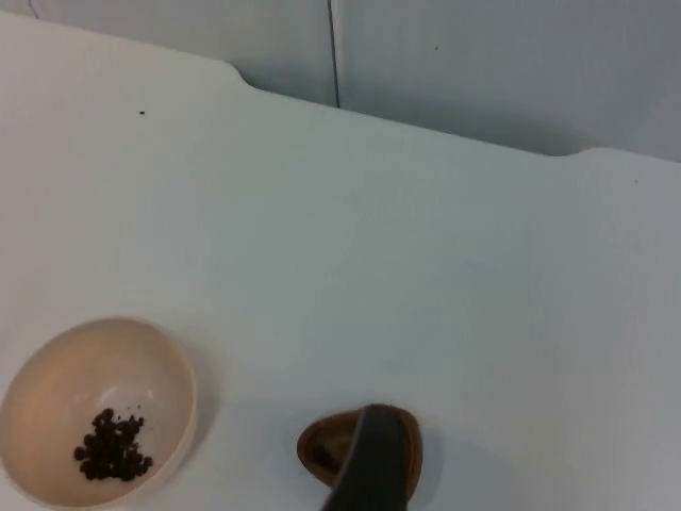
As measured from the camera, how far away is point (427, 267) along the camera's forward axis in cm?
59.5

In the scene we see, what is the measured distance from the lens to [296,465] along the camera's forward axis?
50.8 cm

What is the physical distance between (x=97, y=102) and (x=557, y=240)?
51.3 cm

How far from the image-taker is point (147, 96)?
730mm

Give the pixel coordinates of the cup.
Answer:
(320,441)

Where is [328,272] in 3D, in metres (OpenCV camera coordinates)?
(-0.010, -0.002, 0.599)

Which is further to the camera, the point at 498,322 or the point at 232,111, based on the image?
the point at 232,111

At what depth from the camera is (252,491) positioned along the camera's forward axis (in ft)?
1.642

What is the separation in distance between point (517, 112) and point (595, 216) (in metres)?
0.132

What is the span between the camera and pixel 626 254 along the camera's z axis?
59.0 cm

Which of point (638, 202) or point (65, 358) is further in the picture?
point (638, 202)

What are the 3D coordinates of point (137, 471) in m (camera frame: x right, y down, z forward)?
(-0.156, 0.153, 0.507)

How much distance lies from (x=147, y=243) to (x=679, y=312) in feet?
1.586

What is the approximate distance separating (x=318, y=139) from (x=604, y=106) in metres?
0.279

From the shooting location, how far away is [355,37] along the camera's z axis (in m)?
0.646

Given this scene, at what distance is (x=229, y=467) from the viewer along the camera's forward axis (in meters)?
0.511

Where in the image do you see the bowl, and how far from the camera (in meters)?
(101, 373), 0.535 meters

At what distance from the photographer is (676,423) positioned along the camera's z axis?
1.671 ft

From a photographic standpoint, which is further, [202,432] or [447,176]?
[447,176]
